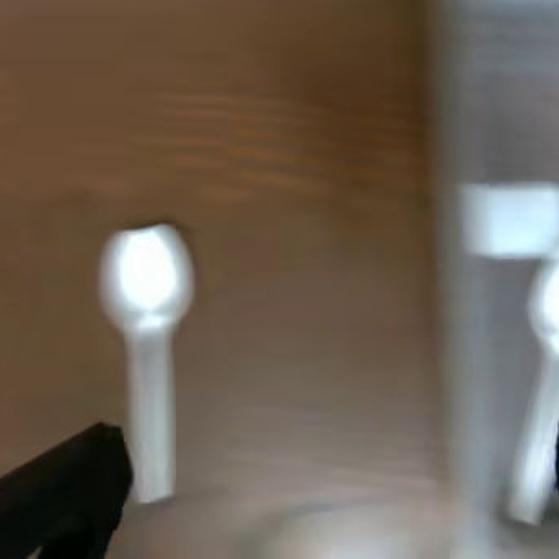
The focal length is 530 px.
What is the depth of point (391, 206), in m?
0.346
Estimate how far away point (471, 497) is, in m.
0.326
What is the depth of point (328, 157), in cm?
35.0
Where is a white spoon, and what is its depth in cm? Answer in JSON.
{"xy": [145, 266], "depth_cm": 34.1}
